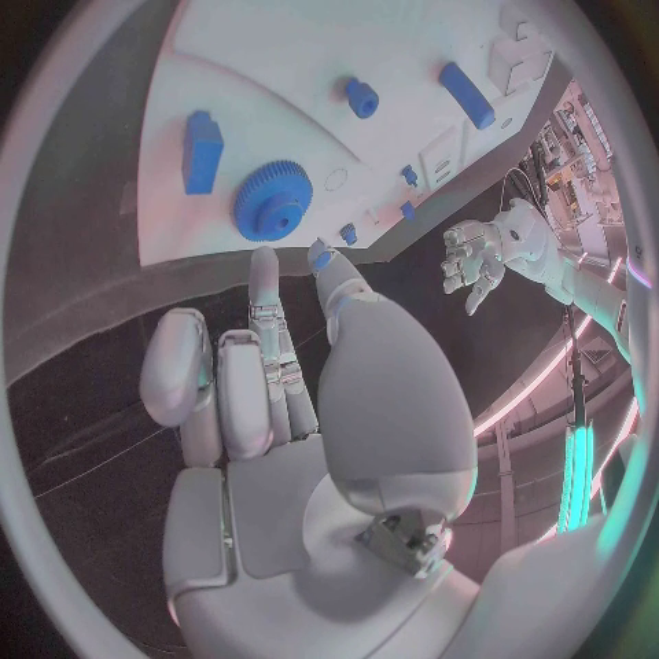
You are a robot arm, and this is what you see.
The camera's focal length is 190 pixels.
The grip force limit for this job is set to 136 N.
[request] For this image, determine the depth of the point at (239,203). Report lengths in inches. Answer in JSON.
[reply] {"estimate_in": 4.0}
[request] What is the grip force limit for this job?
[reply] The grip force limit is 136 N.
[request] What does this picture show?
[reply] It shows a robot hand near a white board with blue parts on it, with another robot hand off to the right.
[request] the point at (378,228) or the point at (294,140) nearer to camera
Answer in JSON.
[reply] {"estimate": "point at (294,140)"}
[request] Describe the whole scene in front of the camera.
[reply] A robot hand with pale grey fingers reaches towards a white surface that holds several blue parts, including a toothed wheel and some blocks and pegs. A second robot hand is visible on the right. Behind it are shelves or equipment and glowing strips of light.
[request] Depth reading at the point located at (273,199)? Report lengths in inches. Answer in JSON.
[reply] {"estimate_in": 4.2}
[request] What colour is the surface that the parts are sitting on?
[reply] The surface is white.
